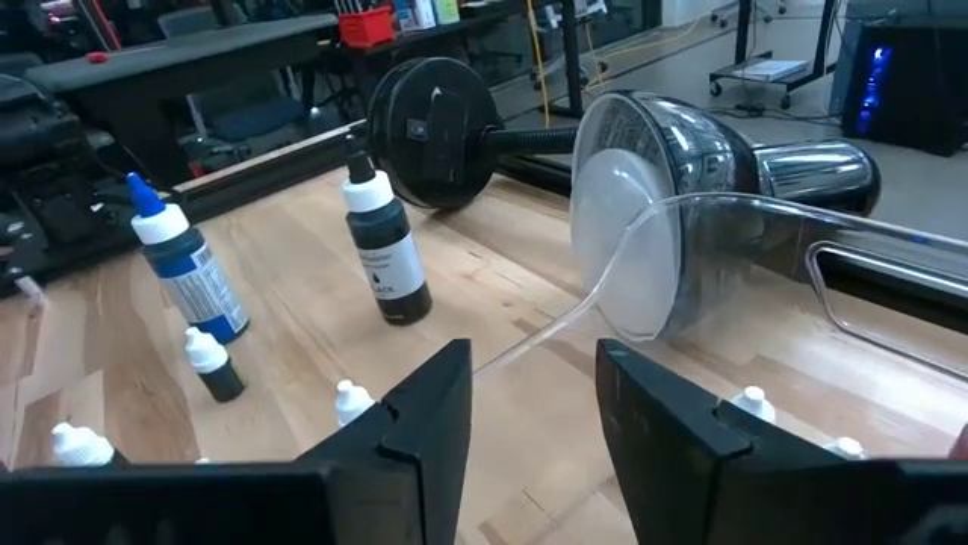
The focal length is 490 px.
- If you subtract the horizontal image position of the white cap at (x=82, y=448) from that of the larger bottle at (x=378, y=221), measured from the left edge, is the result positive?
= yes
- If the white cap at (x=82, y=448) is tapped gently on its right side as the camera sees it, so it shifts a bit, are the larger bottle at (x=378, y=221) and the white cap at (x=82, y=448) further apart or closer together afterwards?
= further apart
